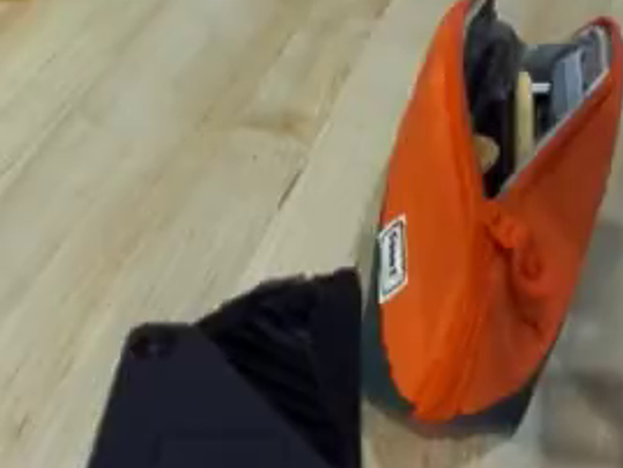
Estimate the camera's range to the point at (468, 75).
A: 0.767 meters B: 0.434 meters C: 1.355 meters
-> B: 0.434 meters
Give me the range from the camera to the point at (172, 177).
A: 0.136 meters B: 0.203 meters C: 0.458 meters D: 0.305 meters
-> C: 0.458 meters
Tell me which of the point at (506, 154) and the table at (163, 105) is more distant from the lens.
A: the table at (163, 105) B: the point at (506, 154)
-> A: the table at (163, 105)
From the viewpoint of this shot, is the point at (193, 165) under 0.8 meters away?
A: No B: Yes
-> B: Yes
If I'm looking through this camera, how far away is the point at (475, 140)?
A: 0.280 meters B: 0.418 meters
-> B: 0.418 meters
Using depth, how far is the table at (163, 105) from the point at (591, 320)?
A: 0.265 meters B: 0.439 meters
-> A: 0.265 meters
